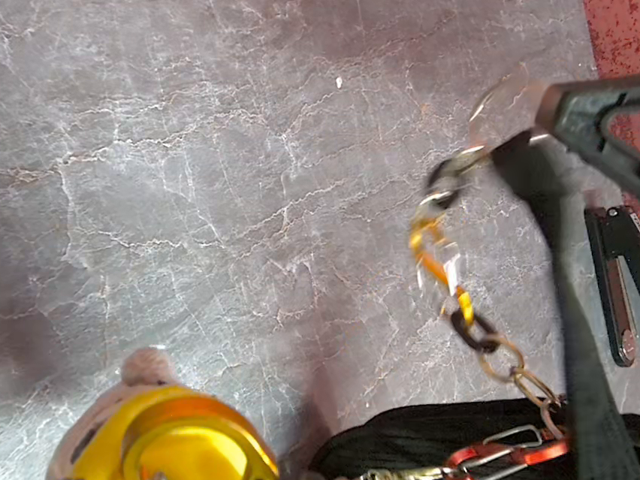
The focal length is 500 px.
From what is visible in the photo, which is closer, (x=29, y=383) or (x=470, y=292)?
(x=29, y=383)

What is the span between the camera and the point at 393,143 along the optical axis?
399 mm

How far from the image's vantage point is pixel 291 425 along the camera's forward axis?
11.79 inches

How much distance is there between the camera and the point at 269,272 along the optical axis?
11.79 inches

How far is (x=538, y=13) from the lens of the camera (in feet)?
1.980

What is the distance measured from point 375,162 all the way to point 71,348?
0.244 metres

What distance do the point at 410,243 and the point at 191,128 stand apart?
182 millimetres

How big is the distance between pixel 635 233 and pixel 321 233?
39.5 cm

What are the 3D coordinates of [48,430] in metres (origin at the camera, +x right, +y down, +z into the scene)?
(-0.117, 0.078, 0.201)

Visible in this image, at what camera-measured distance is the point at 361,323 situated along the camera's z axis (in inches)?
13.85

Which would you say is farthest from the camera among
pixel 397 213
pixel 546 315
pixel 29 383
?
pixel 546 315

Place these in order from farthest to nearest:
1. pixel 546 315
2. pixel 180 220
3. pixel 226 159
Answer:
pixel 546 315
pixel 226 159
pixel 180 220

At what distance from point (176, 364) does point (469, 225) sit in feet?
0.946

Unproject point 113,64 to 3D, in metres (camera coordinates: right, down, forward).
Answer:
(-0.105, -0.084, 0.238)

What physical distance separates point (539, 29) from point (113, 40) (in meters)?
0.496

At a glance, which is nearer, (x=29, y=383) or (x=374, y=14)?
(x=29, y=383)

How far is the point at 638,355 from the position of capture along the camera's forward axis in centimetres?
62.6

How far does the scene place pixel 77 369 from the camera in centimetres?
21.2

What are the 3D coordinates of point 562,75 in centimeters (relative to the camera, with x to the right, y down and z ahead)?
(24.7, -16.8, 62.4)

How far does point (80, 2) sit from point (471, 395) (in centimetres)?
37.4

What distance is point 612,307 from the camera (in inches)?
24.05

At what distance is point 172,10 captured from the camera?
0.879 feet
